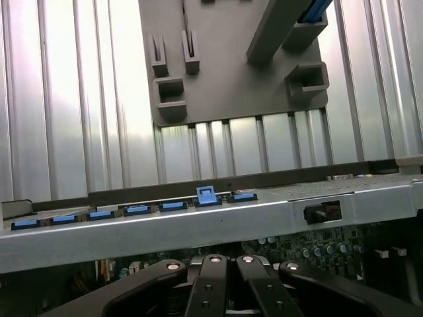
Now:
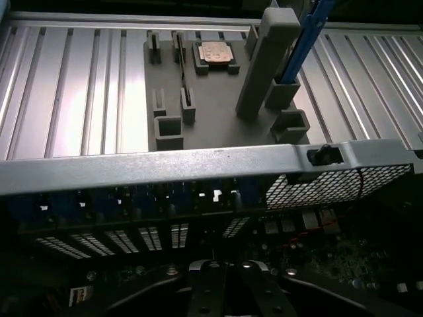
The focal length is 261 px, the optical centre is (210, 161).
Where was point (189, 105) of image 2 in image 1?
[192, 57]
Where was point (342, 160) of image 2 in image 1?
[340, 217]
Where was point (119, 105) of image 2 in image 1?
[113, 51]
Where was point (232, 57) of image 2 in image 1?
out of view
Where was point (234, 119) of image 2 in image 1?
[244, 67]
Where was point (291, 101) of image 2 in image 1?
[314, 40]
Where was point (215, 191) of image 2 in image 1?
hidden
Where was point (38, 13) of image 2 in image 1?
out of view
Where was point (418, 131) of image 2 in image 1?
out of view
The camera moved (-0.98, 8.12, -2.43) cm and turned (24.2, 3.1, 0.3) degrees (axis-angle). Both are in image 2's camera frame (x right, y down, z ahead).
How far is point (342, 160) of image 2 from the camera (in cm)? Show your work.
Match in image 1: (340, 217)
Lens distortion: small
Corrected for the turn = (340, 217) rotated by (-24.2, -3.1, -0.3) degrees = (348, 348)
Parallax in y = 348 - 160 = 188 px
Pixels from centre = 348 - 161 = 187 px
Depth = (focal length × move down - pixels from centre × move ahead) / parallax = (261 × 8.12 - 187 × (-2.43)) / 188 = (2119.32 - (-454.41)) / 188 = 2573.73 / 188 = 13.7 cm
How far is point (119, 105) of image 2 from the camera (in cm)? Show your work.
Match in image 1: (113, 51)
Lens distortion: small
Corrected for the turn = (113, 51) rotated by (-24.2, -3.1, -0.3) degrees = (105, 167)
Parallax in y = 167 - 105 = 62 px
Pixels from centre = 167 - 161 = 6 px
Depth = (focal length × move down - pixels from centre × move ahead) / parallax = (261 × 8.12 - 6 × (-2.43)) / 62 = (2119.32 - (-14.58)) / 62 = 2133.9 / 62 = 34.4 cm
